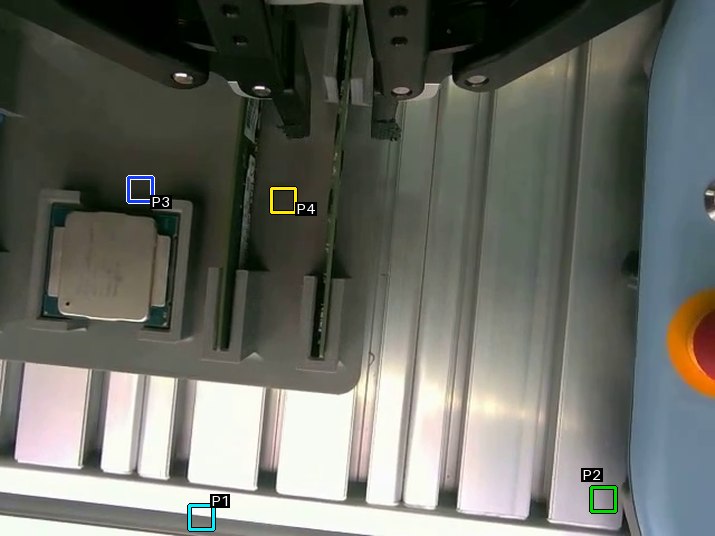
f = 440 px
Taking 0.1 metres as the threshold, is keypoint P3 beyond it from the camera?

Yes

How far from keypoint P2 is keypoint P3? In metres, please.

0.24

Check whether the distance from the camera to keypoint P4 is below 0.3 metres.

Yes

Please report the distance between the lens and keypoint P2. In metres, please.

0.19

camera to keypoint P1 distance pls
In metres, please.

0.19

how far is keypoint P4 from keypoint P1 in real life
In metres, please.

0.15

